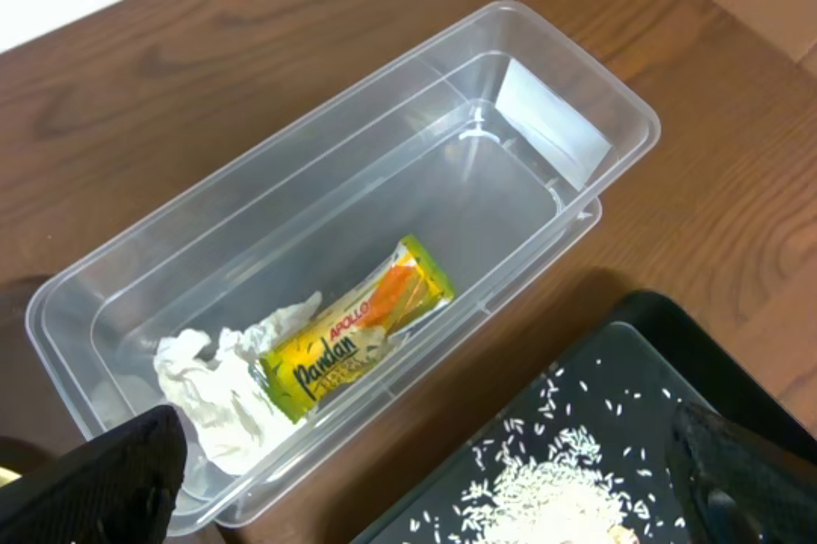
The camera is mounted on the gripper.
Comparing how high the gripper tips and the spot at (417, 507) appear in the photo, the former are higher.
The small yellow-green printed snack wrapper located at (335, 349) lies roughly 21.1 cm from the fingertips.
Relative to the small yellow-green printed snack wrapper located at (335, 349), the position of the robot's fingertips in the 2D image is lower.
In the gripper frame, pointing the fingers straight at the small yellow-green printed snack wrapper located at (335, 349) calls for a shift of 5.1 cm to the left and 9.8 cm down.
